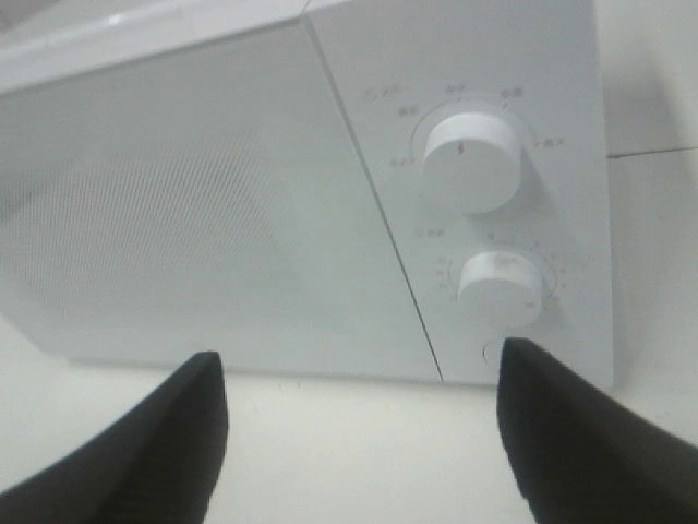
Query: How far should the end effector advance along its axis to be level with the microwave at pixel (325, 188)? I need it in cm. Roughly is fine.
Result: 12
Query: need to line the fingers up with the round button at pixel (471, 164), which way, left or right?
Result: right
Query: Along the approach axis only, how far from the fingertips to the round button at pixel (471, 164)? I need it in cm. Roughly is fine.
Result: 9
